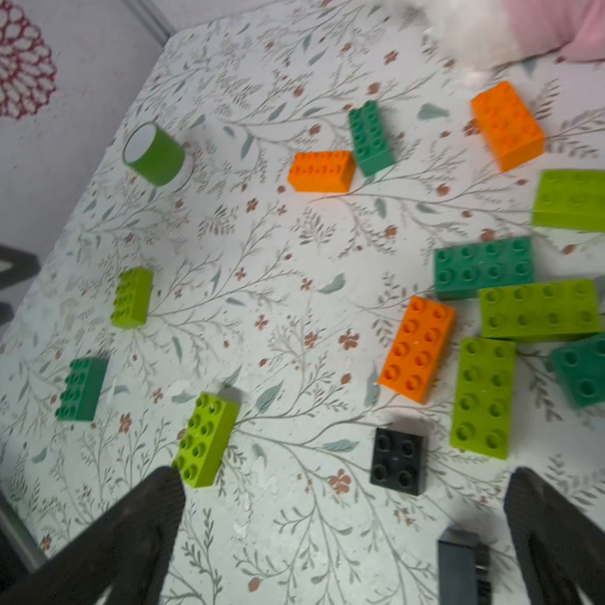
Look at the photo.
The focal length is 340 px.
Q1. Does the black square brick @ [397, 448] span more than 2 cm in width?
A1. Yes

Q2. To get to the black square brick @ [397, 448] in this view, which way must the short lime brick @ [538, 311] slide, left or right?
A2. left

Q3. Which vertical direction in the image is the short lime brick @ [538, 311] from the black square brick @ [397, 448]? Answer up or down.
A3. up

